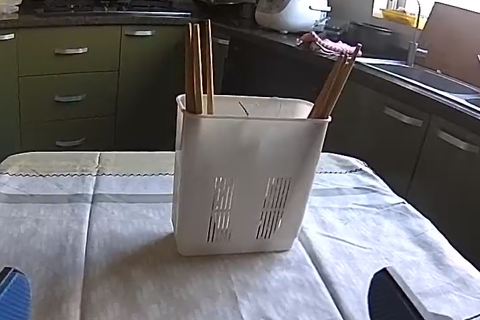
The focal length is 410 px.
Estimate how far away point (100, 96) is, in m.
1.878
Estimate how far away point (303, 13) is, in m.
1.649
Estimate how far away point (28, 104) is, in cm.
172.9
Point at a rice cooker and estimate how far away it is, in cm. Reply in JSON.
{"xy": [285, 9], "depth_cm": 162.2}
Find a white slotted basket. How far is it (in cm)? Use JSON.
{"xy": [248, 159], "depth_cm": 38.0}
